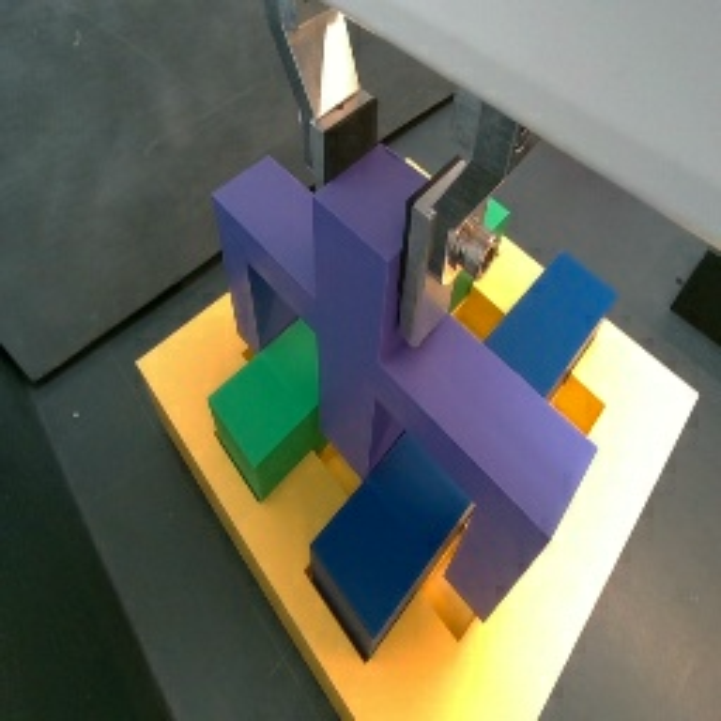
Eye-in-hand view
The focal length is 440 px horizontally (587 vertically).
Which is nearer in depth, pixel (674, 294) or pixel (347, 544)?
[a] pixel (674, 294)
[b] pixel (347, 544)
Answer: b
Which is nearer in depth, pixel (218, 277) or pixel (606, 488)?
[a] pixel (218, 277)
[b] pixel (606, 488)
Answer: b
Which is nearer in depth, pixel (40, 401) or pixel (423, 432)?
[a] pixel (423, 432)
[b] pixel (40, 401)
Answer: a
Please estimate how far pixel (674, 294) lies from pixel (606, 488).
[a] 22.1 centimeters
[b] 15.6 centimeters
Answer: a
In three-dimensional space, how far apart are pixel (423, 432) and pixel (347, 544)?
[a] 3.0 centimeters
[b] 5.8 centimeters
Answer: b
